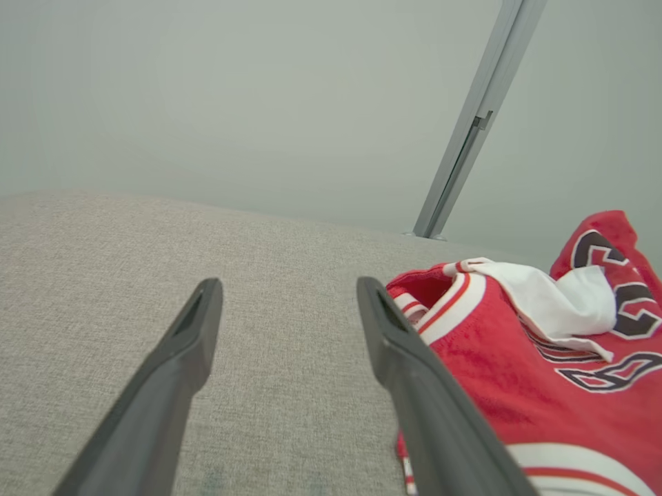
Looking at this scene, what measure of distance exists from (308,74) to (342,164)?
0.566 feet

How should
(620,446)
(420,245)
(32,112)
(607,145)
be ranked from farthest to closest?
(607,145) > (32,112) > (420,245) > (620,446)

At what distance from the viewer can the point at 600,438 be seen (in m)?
0.15

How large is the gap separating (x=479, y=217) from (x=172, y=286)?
0.69 metres

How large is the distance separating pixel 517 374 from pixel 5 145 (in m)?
0.91

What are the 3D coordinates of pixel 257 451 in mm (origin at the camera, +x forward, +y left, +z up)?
(162, 37, -102)

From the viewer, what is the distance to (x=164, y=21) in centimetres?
54.3

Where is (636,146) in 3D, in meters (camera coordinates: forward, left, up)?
(0.708, -0.601, 0.200)

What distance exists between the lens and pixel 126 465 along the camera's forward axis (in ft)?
0.17

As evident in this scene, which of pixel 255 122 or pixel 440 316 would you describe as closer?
pixel 440 316

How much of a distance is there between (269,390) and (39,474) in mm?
114

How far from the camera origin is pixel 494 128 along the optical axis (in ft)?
2.23

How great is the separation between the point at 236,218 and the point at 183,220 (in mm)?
60

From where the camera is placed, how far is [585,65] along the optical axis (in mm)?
631

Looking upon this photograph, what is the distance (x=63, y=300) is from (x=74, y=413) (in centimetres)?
9.6

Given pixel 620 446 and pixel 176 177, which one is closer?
pixel 620 446

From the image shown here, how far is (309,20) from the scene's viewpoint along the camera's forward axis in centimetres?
56.2

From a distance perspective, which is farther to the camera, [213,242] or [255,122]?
[255,122]

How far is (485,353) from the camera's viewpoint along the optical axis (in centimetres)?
18.4

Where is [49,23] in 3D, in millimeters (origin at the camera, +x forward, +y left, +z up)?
(524, 473, 384)

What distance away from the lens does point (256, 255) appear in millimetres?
316

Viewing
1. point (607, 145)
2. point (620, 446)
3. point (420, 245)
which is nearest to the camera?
point (620, 446)

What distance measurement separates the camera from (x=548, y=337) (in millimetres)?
240
